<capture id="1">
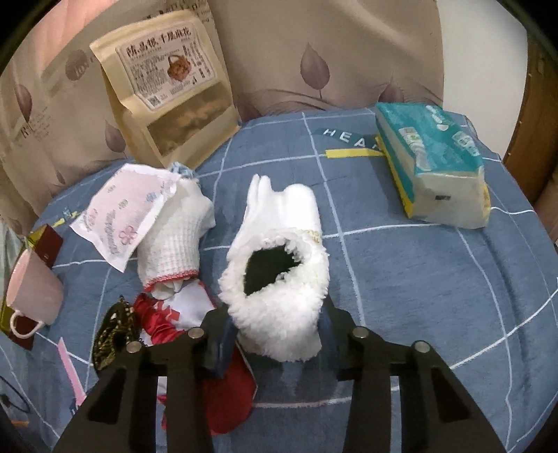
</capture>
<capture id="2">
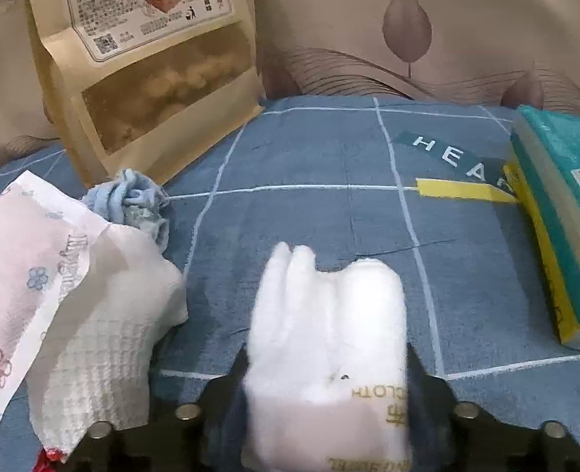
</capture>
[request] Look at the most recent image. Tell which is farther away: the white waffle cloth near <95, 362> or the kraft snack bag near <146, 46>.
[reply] the kraft snack bag
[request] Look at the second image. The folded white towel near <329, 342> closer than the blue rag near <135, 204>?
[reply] yes
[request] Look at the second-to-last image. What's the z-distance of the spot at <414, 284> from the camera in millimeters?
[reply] About 132 mm from the camera.
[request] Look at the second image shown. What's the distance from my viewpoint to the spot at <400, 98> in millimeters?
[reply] The camera is 309 mm from the spot at <400, 98>.
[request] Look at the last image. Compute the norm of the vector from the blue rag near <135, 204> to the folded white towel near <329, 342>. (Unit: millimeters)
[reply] It's about 119 mm.
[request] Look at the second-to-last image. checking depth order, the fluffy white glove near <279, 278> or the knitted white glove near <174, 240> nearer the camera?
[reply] Going with the fluffy white glove.
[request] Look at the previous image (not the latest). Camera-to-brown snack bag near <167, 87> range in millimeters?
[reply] Roughly 197 mm.
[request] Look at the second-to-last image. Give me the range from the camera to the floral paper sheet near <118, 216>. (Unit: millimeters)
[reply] Estimated at 119 mm.
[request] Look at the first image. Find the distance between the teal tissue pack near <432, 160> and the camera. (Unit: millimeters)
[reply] Approximately 136 mm.
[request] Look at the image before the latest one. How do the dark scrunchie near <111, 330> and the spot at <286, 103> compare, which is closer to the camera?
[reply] The dark scrunchie near <111, 330> is nearer the lens.
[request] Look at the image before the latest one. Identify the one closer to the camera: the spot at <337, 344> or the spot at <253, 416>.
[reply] That's the spot at <337, 344>.
